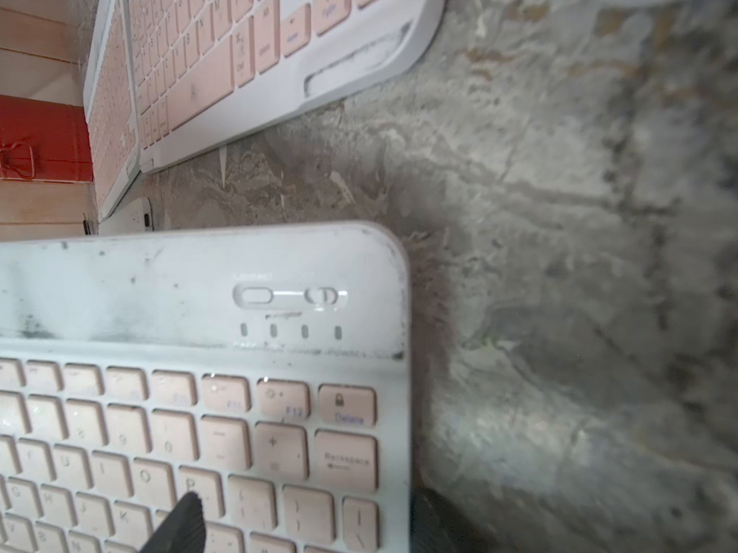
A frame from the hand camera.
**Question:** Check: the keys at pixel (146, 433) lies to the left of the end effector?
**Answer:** Yes

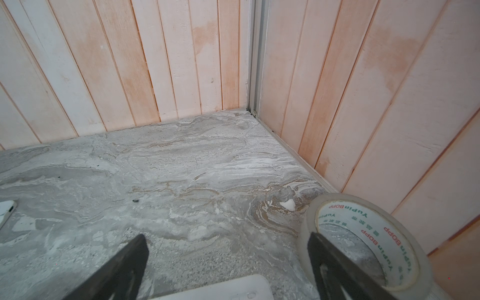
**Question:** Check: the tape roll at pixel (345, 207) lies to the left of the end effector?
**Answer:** No

